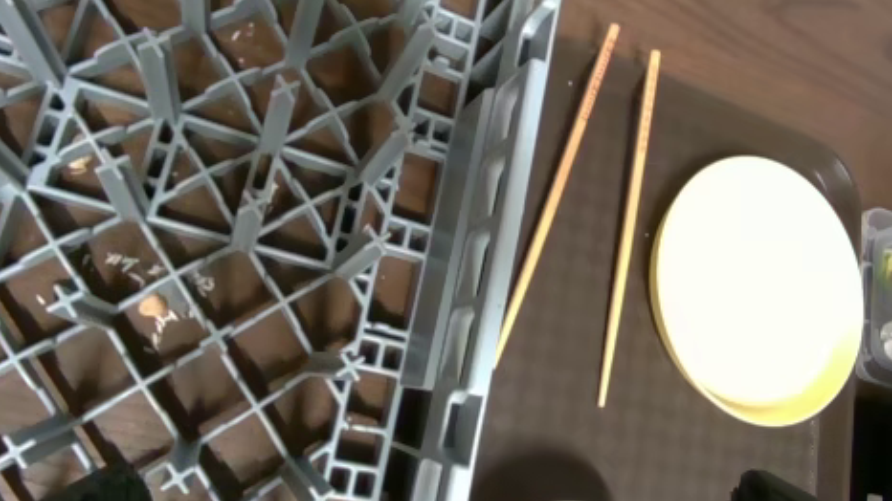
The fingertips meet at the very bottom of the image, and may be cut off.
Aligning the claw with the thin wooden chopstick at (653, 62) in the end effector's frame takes 5.7 inches right and 0.8 inches up.
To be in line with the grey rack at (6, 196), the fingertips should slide 7.8 inches left.
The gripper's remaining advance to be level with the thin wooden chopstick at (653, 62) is 14.6 inches.
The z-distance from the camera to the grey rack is 11.2 inches.
